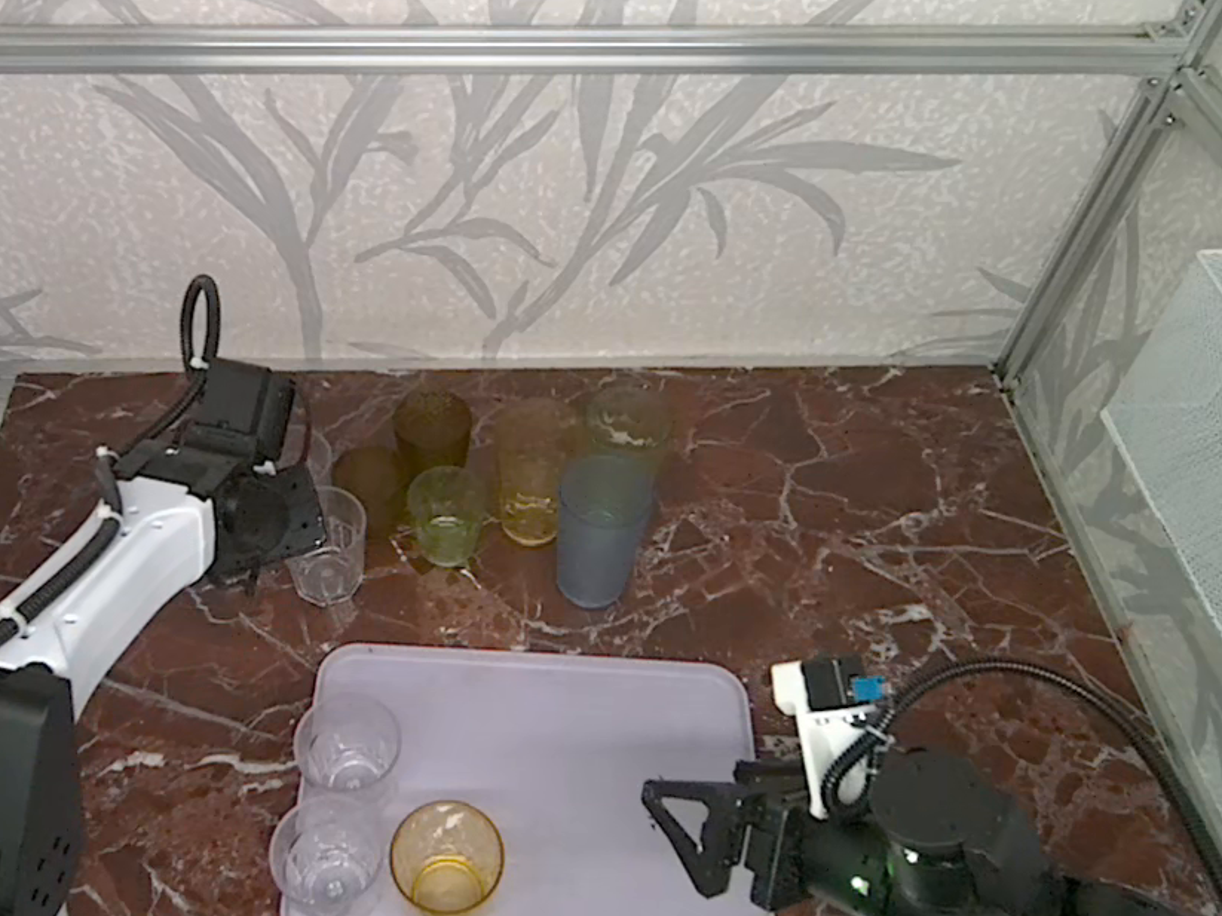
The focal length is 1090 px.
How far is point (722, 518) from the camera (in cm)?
111.1
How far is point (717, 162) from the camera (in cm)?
108.9
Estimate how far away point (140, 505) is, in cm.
62.9
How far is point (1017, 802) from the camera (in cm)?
52.7
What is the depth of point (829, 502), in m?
1.123
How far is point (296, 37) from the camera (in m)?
0.967
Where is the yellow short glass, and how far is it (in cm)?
(449, 855), 86.9 cm
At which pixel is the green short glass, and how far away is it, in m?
(449, 502), 1.072 m
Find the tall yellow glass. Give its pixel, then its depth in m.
(524, 440), 1.048 m
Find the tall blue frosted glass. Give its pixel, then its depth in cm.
(608, 495), 103.5 cm
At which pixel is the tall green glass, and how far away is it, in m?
(628, 403), 1.270 m
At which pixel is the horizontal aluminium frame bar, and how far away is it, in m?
(1090, 52), 0.979 m
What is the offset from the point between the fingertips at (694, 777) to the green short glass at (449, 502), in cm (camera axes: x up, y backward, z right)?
17.2, -34.0, -16.4
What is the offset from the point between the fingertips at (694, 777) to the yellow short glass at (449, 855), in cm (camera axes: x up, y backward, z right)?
-10.2, -13.7, -16.4
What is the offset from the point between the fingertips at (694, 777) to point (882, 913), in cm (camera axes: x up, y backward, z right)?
-3.9, 12.7, 7.6
